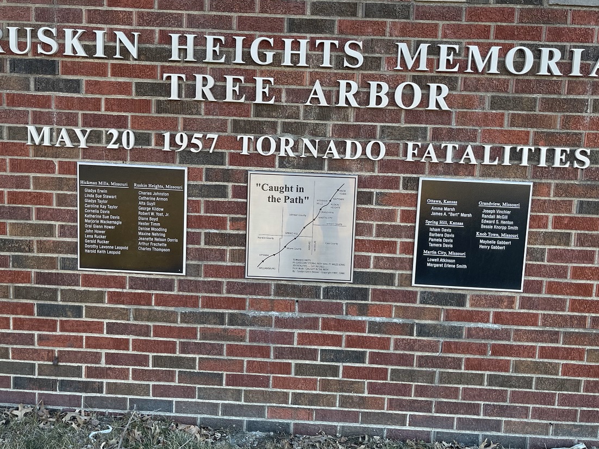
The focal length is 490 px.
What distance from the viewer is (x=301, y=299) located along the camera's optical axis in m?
3.12

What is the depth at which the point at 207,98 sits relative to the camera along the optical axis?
294 centimetres

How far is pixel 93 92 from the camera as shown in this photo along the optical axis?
2973mm

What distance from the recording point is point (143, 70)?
2936mm

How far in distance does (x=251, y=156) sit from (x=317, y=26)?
0.86 metres

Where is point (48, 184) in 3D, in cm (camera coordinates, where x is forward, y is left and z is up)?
(308, 156, 25)

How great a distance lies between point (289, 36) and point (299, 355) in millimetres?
1971

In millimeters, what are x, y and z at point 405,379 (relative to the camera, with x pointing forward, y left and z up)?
(3156, -677, -983)

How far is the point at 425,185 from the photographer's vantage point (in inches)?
116

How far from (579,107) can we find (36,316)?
11.8 feet

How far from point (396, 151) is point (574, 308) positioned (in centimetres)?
147

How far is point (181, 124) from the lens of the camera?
9.76 ft

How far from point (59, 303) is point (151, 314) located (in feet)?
1.96

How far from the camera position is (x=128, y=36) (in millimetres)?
2913

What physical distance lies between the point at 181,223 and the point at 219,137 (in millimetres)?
587

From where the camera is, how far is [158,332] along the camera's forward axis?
3.20 metres

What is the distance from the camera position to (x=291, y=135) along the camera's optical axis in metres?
2.95

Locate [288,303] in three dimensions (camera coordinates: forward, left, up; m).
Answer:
(3.13, 0.07, -0.50)
